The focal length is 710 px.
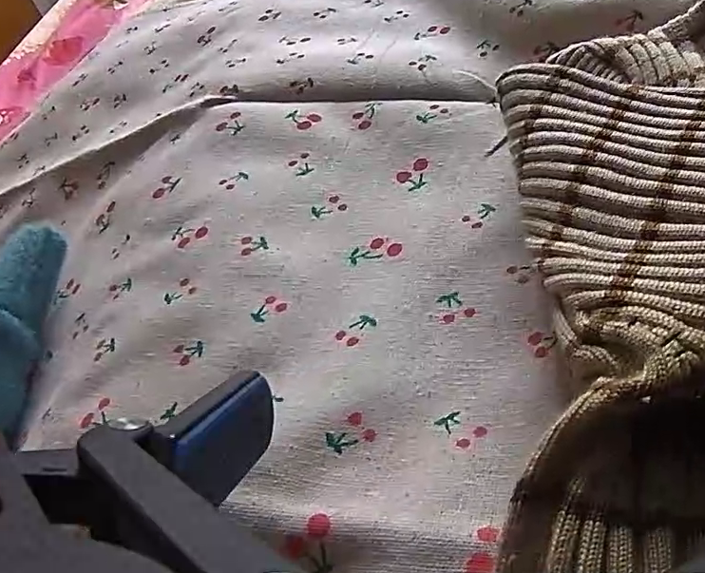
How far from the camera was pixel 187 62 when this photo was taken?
0.410 m

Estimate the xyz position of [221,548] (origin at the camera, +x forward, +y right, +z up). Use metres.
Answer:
(0.074, -0.015, -0.029)

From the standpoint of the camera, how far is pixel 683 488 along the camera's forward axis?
0.130 meters

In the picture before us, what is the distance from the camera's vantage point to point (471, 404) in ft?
0.626

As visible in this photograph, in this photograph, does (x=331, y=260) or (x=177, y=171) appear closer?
(x=331, y=260)

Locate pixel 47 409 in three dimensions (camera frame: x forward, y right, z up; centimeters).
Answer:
(25.6, -12.0, -4.9)

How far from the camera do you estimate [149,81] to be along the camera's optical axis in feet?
1.365

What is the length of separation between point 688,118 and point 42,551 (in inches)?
7.27

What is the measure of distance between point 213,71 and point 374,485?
0.870 feet

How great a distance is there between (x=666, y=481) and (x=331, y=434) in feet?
0.304

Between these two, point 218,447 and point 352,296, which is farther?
point 352,296

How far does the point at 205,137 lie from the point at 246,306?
11.6cm

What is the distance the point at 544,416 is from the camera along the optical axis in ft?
0.591

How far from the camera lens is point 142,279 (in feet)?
0.890

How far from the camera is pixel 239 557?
7.3cm

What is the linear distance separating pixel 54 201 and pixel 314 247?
20.2 centimetres

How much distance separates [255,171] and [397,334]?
0.376 ft

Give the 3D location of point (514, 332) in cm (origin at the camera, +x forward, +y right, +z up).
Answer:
(20.4, 4.7, -1.4)

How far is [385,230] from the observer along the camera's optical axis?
0.831 ft

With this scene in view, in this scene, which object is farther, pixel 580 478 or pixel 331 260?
pixel 331 260

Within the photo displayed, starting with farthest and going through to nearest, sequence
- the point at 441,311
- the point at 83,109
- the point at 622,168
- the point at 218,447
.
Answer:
the point at 83,109 → the point at 441,311 → the point at 622,168 → the point at 218,447

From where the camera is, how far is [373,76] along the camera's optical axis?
31.8 cm

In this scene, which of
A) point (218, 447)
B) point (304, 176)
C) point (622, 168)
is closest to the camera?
point (218, 447)
